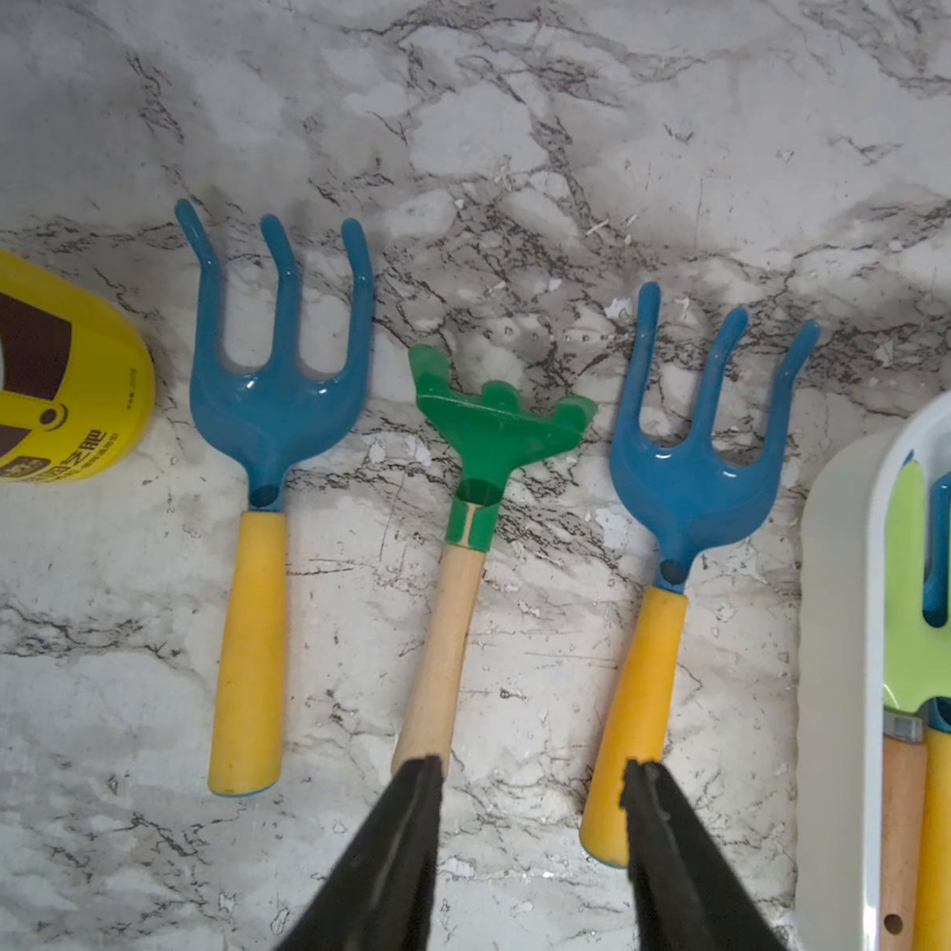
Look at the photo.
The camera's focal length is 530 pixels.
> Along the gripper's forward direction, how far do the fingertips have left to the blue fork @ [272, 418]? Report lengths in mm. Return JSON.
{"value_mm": 145}
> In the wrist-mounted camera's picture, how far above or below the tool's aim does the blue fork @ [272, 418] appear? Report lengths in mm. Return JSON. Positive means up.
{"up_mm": 11}
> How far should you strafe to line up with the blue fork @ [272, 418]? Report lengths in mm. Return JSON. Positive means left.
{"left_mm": 106}
